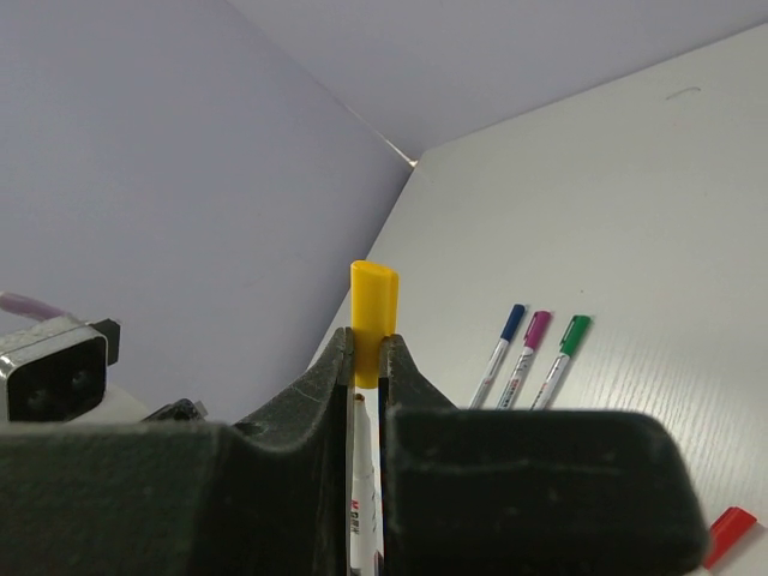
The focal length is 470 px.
<question>If someone who confuses left with right were asked to point at the object on the right here, which would they point at, the blue-capped pen at 519,311 or the yellow cap at 375,282?
(A) the yellow cap (B) the blue-capped pen</question>
<answer>(A) the yellow cap</answer>
<question>Name the side of the magenta-capped pen at 537,329 where the yellow cap at 375,282 isn't, right or left.
(A) left (B) right</question>
<answer>(B) right</answer>
<question>Which way would a fan aimed from the red cap at 737,521 at the magenta-capped pen at 537,329 push the air, left or right as seen by the camera?
(A) left (B) right</question>
<answer>(A) left</answer>
<question>Reading the image from its top edge downward, does the red cap at 737,521 come before the magenta-capped pen at 537,329?
(A) yes (B) no</question>
<answer>(B) no</answer>
<question>If the two vertical halves of the frame changed places, would the blue-capped pen at 519,311 be found to the left of the centre line?
(A) yes (B) no</question>
<answer>(A) yes</answer>
<question>With focus locked on the blue-capped pen at 519,311, does the red cap at 737,521 sit behind the focus or in front of the focus?
(A) in front of the focus (B) behind the focus</question>
<answer>(A) in front of the focus</answer>
